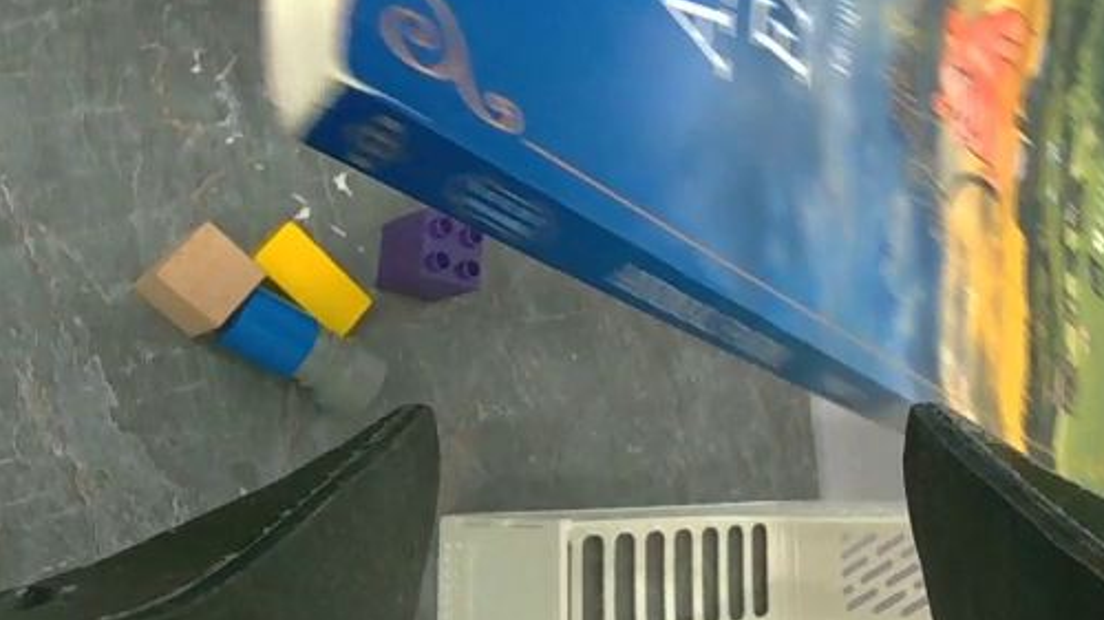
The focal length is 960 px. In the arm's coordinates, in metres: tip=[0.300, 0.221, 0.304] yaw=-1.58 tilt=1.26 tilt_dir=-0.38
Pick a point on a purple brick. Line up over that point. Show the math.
Purple brick: at (427, 243)
Going straight down, the gripper lands at: (62, 472)
Offset right in the picture ≈ 0.119 m
Offset up in the picture ≈ 0.103 m
Picture right, in the arm's axes = (cos(yaw), sin(yaw)) = (cos(-1.58), sin(-1.58)) = (-0.009, -1.000)
Picture up, in the arm's axes = (-sin(yaw), cos(yaw)) = (1.000, -0.009)
Move = offset right × picture right + offset up × picture up = 0.119 × (-0.009, -1.000) + 0.103 × (1.000, -0.009) = (0.102, -0.120) m
New position = tip + move = (0.300, 0.221) + (0.102, -0.120) = (0.402, 0.101) m
Distance to move = √(0.102² + (-0.120)²) = 0.157 m
Already lined up (within 0.02 m)? 0.157 ≥ 0.02, so no
